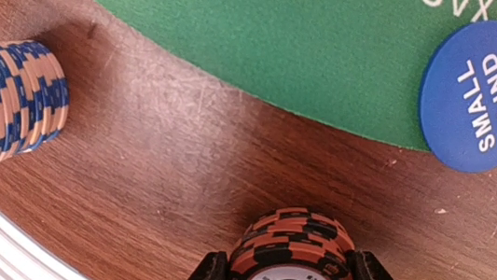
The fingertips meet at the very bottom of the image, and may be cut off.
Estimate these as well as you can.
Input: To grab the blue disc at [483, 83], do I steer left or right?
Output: right
